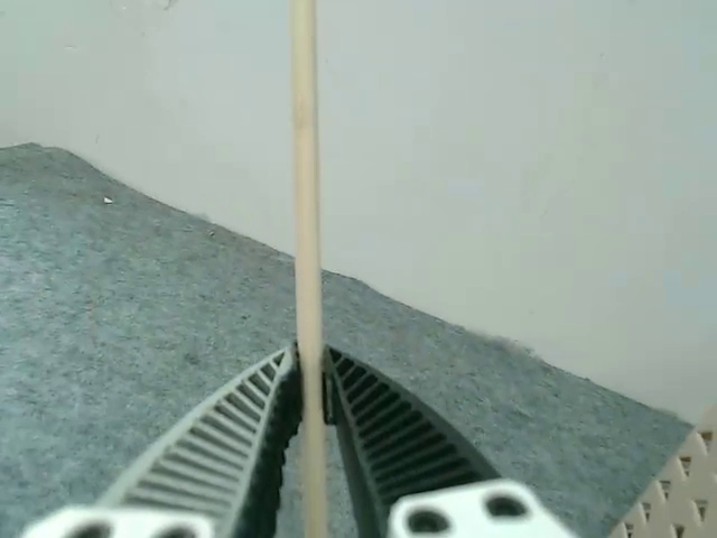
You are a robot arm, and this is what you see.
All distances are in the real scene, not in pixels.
Between the spot at <347, 376> and the spot at <510, 510>, the distance is 48 mm.
The estimated depth of the spot at <452, 460> from the camera is 87 mm.
The Euclidean distance from the spot at <452, 460> to the spot at <152, 475> measures 50 mm.
